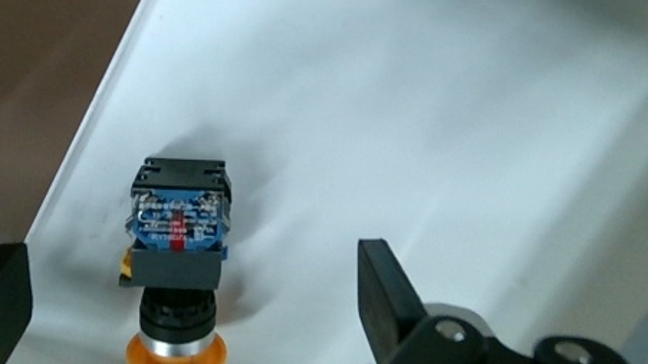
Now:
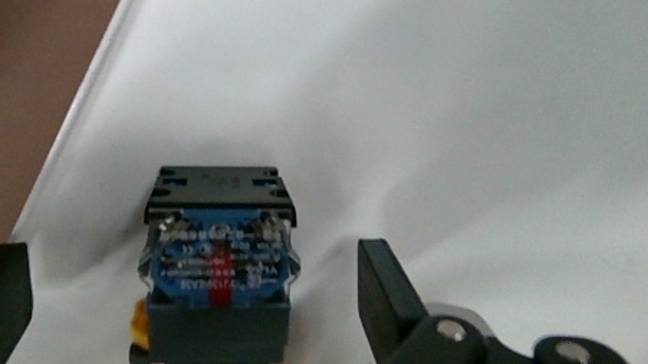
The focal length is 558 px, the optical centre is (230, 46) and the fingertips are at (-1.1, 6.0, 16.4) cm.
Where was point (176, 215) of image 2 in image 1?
[150, 192]
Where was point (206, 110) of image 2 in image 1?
[176, 120]
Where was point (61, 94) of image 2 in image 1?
[76, 104]
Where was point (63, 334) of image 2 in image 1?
[79, 266]
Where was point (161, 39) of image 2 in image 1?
[146, 73]
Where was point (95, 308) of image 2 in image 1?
[100, 250]
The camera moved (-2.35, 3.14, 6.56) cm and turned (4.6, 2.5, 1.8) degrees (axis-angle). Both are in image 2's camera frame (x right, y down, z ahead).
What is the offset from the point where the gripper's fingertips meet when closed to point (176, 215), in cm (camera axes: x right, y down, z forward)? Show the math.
In image 1: (150, 192)
Lens distortion: small
Corrected for the turn = (150, 192) rotated by (-4.6, -2.5, -1.8) degrees = (128, 245)
Parallax in x = 128 − 176 = -48 px
Pixels from centre = 128 − 230 = -102 px
Depth = (focal length × move right − pixels from centre × move ahead) ÷ parallax = (558 × (-2.35) − (-102) × 6.56) ÷ (-48) = (-1311.3 − (-669.12)) ÷ (-48) = -642.18 ÷ (-48) = 13.4 cm
Right of the camera = (x − centre x) × depth ÷ focal length = (176 − 230) × 13.4 ÷ 558 = -1.3 cm
Down from the camera = (y − centre y) × depth ÷ focal length = (215 − 46) × 13.4 ÷ 558 = 4.1 cm
From the fingertips = (right, down, depth) − fingertips = (-1.3, 4.1, 13.4) − (-1.1, 6.0, 16.4) = (-0.2, -1.9, -3.0) cm
Between the fingers? no
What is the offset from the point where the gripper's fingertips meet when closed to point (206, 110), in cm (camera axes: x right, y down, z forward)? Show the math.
In image 1: (176, 120)
Lens distortion: small
Corrected for the turn = (176, 120) rotated by (-4.6, -2.5, -1.8) degrees = (153, 169)
Parallax in y = 169 − 110 = 59 px
Pixels from centre = 169 − 46 = 123 px
Depth = (focal length × move down − pixels from centre × move ahead) ÷ parallax = (558 × 3.14 − 123 × 6.56) ÷ 59 = (1752.12 − 806.88) ÷ 59 = 945.24 ÷ 59 = 16.0 cm
Right of the camera = (x − centre x) × depth ÷ focal length = (206 − 230) × 16.0 ÷ 558 = -0.7 cm
Down from the camera = (y − centre y) × depth ÷ focal length = (110 − 46) × 16.0 ÷ 558 = 1.8 cm
From the fingertips = (right, down, depth) − fingertips = (-0.7, 1.8, 16.0) − (-1.1, 6.0, 16.4) = (0.4, -4.2, -0.4) cm
Between the fingers? no
